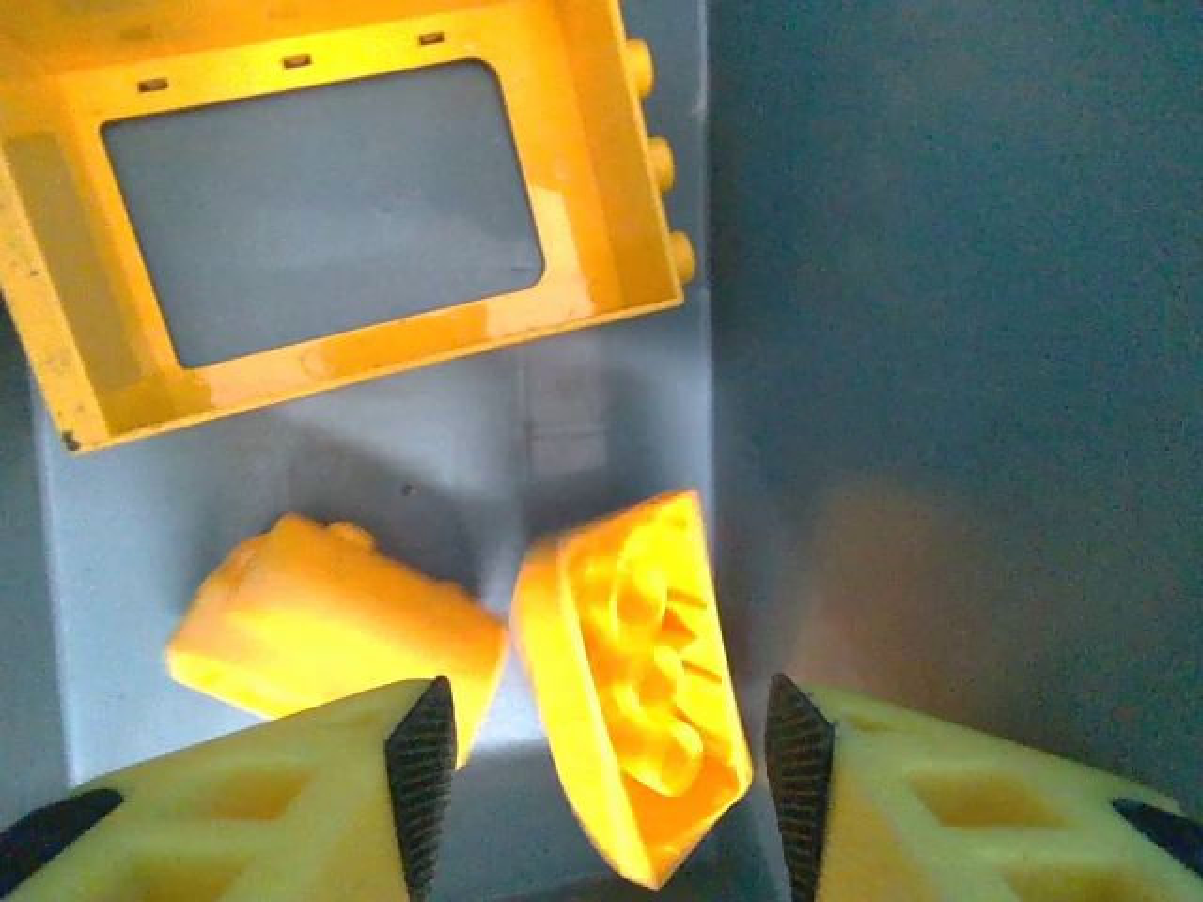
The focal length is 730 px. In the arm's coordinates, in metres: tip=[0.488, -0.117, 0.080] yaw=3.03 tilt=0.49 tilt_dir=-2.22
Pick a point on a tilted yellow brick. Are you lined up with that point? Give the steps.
Tilted yellow brick: at (640, 705)
Going straight down, the gripper lands at: (534, 599)
Gap right in the picture: about 0.013 m
Gap up in the picture: about -0.011 m
Picture right, in the arm's axes = (cos(yaw), sin(yaw)) = (cos(3.03), sin(3.03)) = (-0.994, 0.111)
Picture up, in the arm's axes = (-sin(yaw), cos(yaw)) = (-0.111, -0.994)
Move = gap right * picture right + gap up * picture up = 0.013 * (-0.994, 0.111) + (-0.011) * (-0.111, -0.994) = (-0.012, 0.012) m
Goal = tip + move = (0.488, -0.117) + (-0.012, 0.012) = (0.476, -0.105) m
Length of the move = sqrt((-0.012)^2 + 0.012^2) = 0.017 m
Lined up (within 0.02 m)? 0.017 < 0.02, so yes
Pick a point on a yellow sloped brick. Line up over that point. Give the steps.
Yellow sloped brick: at (329, 630)
Going straight down, the gripper lands at: (534, 599)
Gap right in the picture: about -0.038 m
Gap up in the picture: about 0.005 m (measured parallel to the ground, though from here the point appears below the landing spot)
Picture right, in the arm's axes = (cos(yaw), sin(yaw)) = (cos(3.03), sin(3.03)) = (-0.994, 0.111)
Picture up, in the arm's axes = (-sin(yaw), cos(yaw)) = (-0.111, -0.994)
Move = gap right * picture right + gap up * picture up = -0.038 * (-0.994, 0.111) + 0.005 * (-0.111, -0.994) = (0.037, -0.009) m
Goal = tip + move = (0.488, -0.117) + (0.037, -0.009) = (0.525, -0.126) m
Length of the move = sqrt(0.037^2 + (-0.009)^2) = 0.038 m
Lined up before moving (within 0.02 m)? 0.038 >= 0.02, so no
